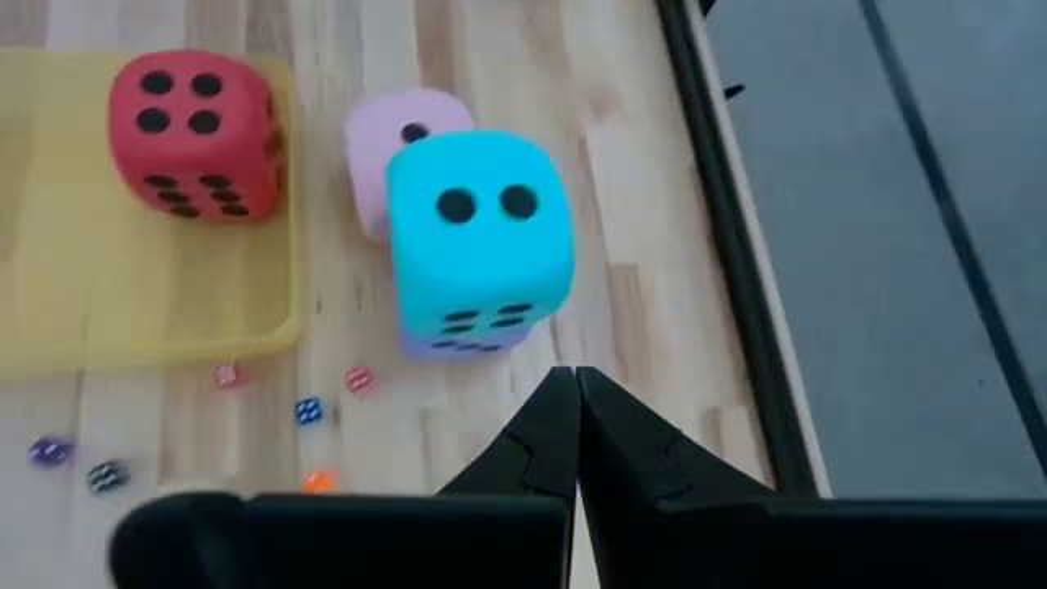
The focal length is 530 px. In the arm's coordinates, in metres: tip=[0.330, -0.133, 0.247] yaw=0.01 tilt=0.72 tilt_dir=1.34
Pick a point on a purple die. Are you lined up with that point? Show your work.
Purple die: at (53, 449)
Going straight down, the gripper lands at: (462, 449)
Error right in the image ≈ -0.235 m
Error up in the image ≈ -0.003 m
Image right, in the arm's axes = (cos(yaw), sin(yaw)) = (cos(0.01), sin(0.01)) = (1.000, 0.010)
Image up, in the arm's axes = (-sin(yaw), cos(yaw)) = (-0.010, 1.000)
Move = error right × image right + error up × image up = -0.235 × (1.000, 0.010) + (-0.003) × (-0.010, 1.000) = (-0.235, -0.005) m
Target = tip + move = (0.330, -0.133) + (-0.235, -0.005) = (0.095, -0.138) m
Length of the move = √((-0.235)² + (-0.005)²) = 0.235 m
Lined up (within 0.02 m)? 0.235 ≥ 0.02, so no
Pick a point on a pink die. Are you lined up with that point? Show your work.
Pink die: at (416, 113)
Going straight down, the gripper lands at: (462, 449)
Error right in the image ≈ -0.043 m
Error up in the image ≈ 0.193 m
Image right, in the arm's axes = (cos(yaw), sin(yaw)) = (cos(0.01), sin(0.01)) = (1.000, 0.010)
Image up, in the arm's axes = (-sin(yaw), cos(yaw)) = (-0.010, 1.000)
Move = error right × image right + error up × image up = -0.043 × (1.000, 0.010) + 0.193 × (-0.010, 1.000) = (-0.045, 0.193) m
Target = tip + move = (0.330, -0.133) + (-0.045, 0.193) = (0.285, 0.060) m
Length of the move = √((-0.045)² + 0.193²) = 0.198 m
Lined up (within 0.02 m)? 0.198 ≥ 0.02, so no
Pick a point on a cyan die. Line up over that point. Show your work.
Cyan die: at (478, 195)
Going straight down, the gripper lands at: (462, 449)
Error right in the image ≈ -0.011 m, ignoring height (the point only appears right of the landing spot because of the viewpoint)
Error up in the image ≈ 0.096 m
Image right, in the arm's axes = (cos(yaw), sin(yaw)) = (cos(0.01), sin(0.01)) = (1.000, 0.010)
Image up, in the arm's axes = (-sin(yaw), cos(yaw)) = (-0.010, 1.000)
Move = error right × image right + error up × image up = -0.011 × (1.000, 0.010) + 0.096 × (-0.010, 1.000) = (-0.012, 0.096) m
Target = tip + move = (0.330, -0.133) + (-0.012, 0.096) = (0.318, -0.037) m
Length of the move = √((-0.012)² + 0.096²) = 0.097 m
Already lined up (within 0.02 m)? 0.097 ≥ 0.02, so no
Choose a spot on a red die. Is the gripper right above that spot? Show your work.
Red die: at (193, 125)
Going straight down, the gripper lands at: (462, 449)
Error right in the image ≈ -0.164 m
Error up in the image ≈ 0.168 m
Image right, in the arm's axes = (cos(yaw), sin(yaw)) = (cos(0.01), sin(0.01)) = (1.000, 0.010)
Image up, in the arm's axes = (-sin(yaw), cos(yaw)) = (-0.010, 1.000)
Move = error right × image right + error up × image up = -0.164 × (1.000, 0.010) + 0.168 × (-0.010, 1.000) = (-0.166, 0.166) m
Target = tip + move = (0.330, -0.133) + (-0.166, 0.166) = (0.164, 0.033) m
Length of the move = √((-0.166)² + 0.166²) = 0.235 m
Lined up (within 0.02 m)? 0.235 ≥ 0.02, so no
